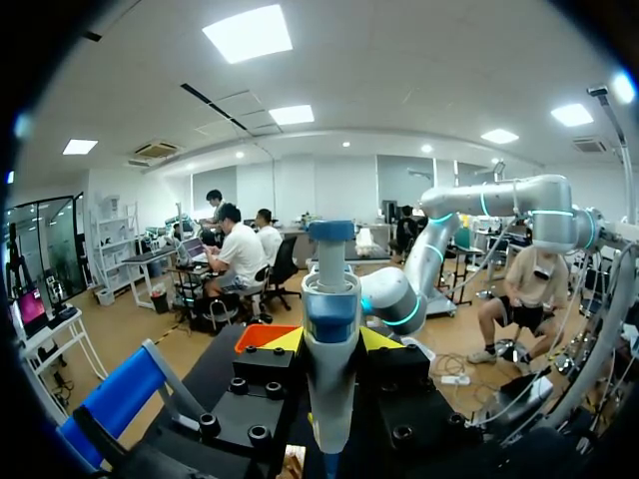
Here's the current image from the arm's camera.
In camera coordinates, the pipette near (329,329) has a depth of 0.09 m.
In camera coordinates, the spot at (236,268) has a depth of 1.88 m.
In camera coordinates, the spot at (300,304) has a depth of 2.66 m.
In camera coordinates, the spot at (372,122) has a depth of 3.08 m.
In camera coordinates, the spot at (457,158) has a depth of 4.47 m.
